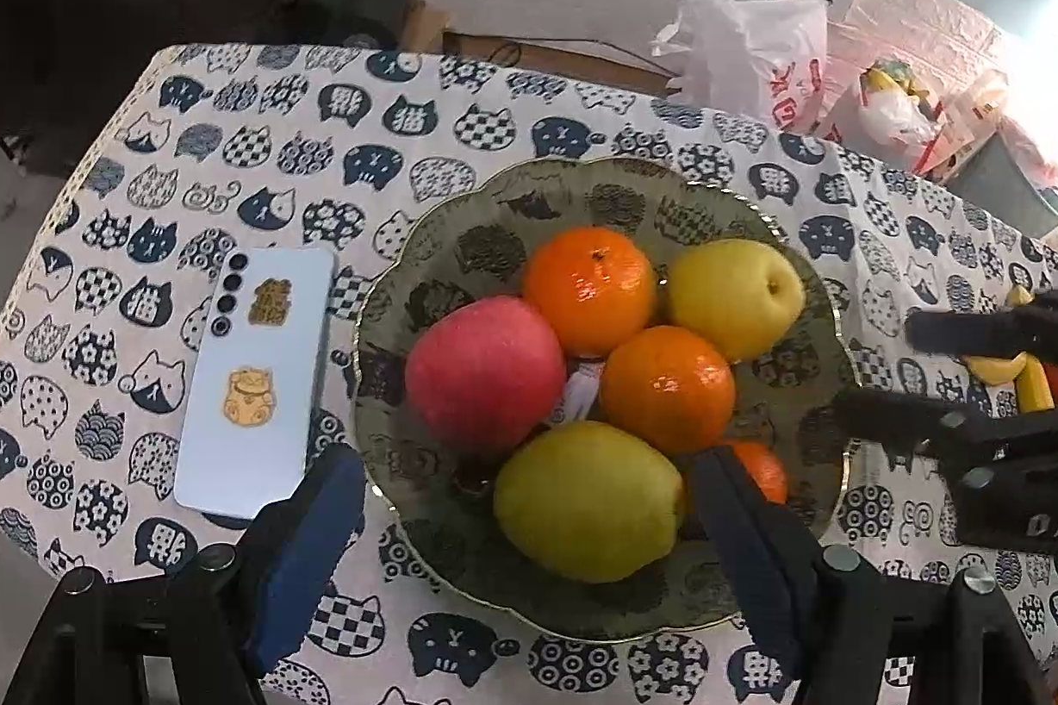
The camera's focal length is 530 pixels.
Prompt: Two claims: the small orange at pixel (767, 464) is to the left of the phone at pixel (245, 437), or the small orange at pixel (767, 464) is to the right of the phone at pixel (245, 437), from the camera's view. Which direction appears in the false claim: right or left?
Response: left

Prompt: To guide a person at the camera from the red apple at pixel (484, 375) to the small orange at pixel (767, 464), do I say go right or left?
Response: right

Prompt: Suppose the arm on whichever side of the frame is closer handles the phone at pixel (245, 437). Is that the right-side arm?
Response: no

